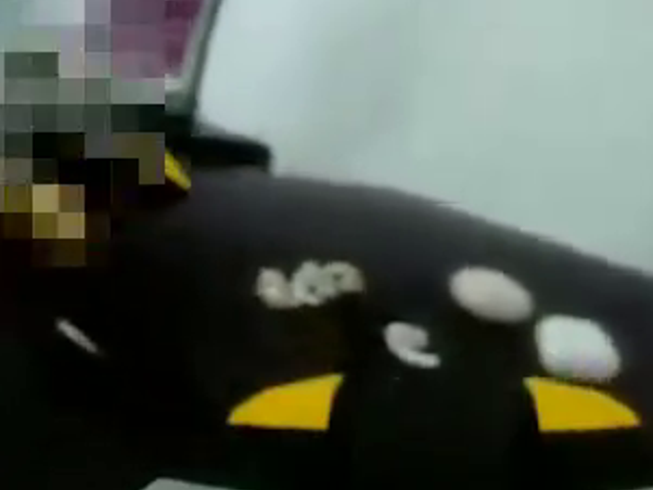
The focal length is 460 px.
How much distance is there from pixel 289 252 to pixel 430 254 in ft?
0.49

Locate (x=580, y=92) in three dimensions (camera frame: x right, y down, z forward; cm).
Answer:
(37.0, -22.2, 57.6)

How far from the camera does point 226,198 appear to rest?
544 mm

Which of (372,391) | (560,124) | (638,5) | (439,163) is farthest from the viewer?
(439,163)

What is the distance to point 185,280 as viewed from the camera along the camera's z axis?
0.912 ft

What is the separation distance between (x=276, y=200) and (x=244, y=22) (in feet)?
5.03

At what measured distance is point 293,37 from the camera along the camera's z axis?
1.38 m

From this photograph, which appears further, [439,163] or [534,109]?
[439,163]

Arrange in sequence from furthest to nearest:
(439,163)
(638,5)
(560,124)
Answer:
(439,163)
(560,124)
(638,5)

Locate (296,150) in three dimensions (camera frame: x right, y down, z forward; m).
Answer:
(-0.094, -0.277, 1.355)

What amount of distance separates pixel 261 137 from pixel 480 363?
4.766 ft

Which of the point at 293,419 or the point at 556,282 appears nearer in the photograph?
the point at 293,419

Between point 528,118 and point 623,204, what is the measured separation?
220mm

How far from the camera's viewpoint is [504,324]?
10.94 inches

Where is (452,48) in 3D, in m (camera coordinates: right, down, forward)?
(0.233, -0.375, 0.798)

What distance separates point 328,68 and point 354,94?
0.535ft

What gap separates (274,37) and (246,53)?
28.8cm

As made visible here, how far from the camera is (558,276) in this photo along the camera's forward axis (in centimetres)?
43.2

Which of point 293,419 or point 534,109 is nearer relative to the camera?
point 293,419

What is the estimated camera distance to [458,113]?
0.80m

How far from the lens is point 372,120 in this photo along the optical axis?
3.381ft

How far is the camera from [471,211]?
0.78 meters

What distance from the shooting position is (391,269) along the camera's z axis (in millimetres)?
382
